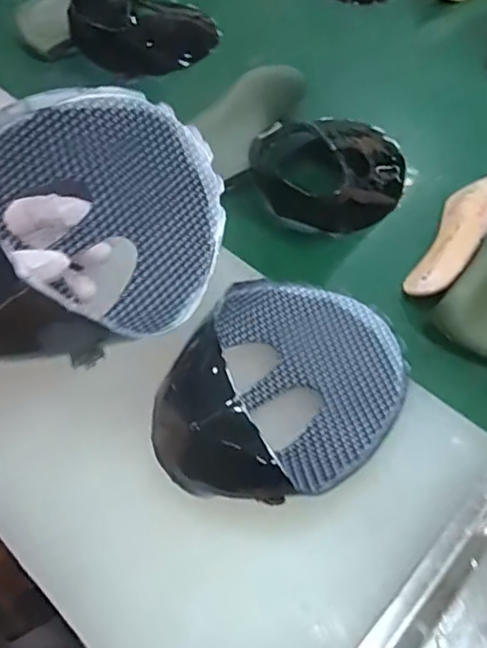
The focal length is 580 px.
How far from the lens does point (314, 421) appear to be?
14.40 inches

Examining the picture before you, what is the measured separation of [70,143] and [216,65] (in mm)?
434

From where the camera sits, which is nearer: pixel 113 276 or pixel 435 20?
pixel 113 276

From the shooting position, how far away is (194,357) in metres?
0.350

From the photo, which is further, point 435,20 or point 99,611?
point 435,20

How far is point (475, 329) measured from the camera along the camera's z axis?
1.438 feet

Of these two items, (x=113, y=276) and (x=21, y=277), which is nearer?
(x=21, y=277)

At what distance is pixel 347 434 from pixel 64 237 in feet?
0.675

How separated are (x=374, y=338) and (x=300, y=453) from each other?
0.369 ft

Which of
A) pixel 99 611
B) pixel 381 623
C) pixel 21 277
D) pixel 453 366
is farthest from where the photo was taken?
pixel 453 366

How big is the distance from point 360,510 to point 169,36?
57.9cm

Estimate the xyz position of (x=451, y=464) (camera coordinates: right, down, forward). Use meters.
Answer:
(0.128, 0.086, 0.358)

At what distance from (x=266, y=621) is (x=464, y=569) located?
0.112 metres

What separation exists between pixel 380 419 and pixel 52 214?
9.20 inches

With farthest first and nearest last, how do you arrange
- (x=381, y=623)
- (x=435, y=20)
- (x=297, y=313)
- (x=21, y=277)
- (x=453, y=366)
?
1. (x=435, y=20)
2. (x=453, y=366)
3. (x=297, y=313)
4. (x=381, y=623)
5. (x=21, y=277)

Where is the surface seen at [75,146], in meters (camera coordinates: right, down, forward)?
(-0.096, -0.102, 0.334)

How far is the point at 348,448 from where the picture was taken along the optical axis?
34.7cm

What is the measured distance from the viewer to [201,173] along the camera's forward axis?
0.386 meters

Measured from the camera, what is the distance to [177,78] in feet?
2.272

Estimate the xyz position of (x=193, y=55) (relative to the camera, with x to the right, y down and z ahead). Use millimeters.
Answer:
(-61, -329, 697)

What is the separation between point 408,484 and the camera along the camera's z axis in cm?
35.4

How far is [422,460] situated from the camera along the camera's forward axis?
36.3 cm

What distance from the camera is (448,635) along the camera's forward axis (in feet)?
1.013
